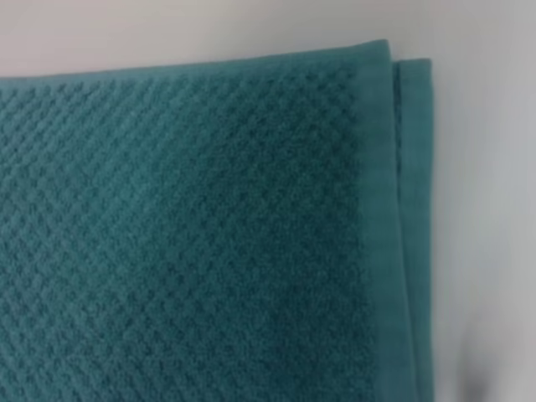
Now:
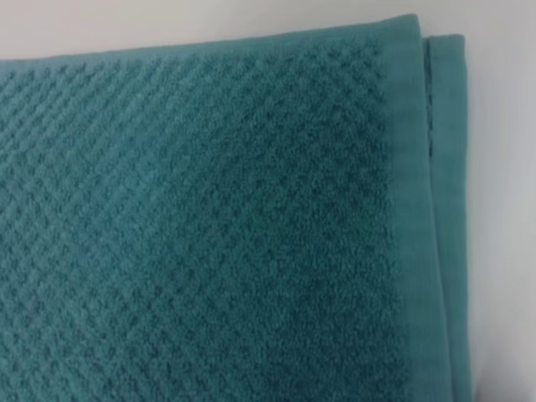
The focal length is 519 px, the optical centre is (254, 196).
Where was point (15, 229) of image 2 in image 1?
[19, 237]
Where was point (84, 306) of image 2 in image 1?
[83, 309]
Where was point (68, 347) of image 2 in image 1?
[69, 346]
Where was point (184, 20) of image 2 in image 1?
[175, 41]
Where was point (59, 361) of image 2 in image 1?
[62, 358]
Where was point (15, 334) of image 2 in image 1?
[21, 334]
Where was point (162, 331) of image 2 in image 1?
[155, 331]
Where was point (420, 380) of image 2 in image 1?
[386, 377]
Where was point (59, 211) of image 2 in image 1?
[59, 221]
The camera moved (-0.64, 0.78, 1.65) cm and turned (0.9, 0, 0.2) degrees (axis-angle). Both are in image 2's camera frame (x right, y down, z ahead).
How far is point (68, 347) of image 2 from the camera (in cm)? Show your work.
Same point in image 1: (69, 346)
Lens distortion: small
With the camera's turn undone = (69, 346) rotated by (-0.9, 0, -0.2) degrees = (69, 356)
Shift in y = 356 - 347 = 9 px, too small to triangulate
Estimated depth ≈ 19.6 cm
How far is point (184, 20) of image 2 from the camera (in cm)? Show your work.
Same point in image 1: (175, 41)
Lens distortion: small
With the camera's turn undone = (175, 41) rotated by (-0.9, 0, -0.2) degrees = (175, 50)
Shift in y = 50 - 20 = 30 px
Pixels from centre = 50 - 196 = -146 px
Depth = (focal length * move down - pixels from centre * move ahead) / shift = (519 * 0.78 - (-146) * 1.65) / 30 = (404.82 - (-240.9)) / 30 = 645.72 / 30 = 21.5 cm
